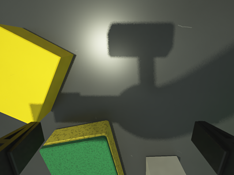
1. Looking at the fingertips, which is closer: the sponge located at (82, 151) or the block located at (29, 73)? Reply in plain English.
When the sponge located at (82, 151) and the block located at (29, 73) are compared by distance to the fingertips, the closer is the sponge.
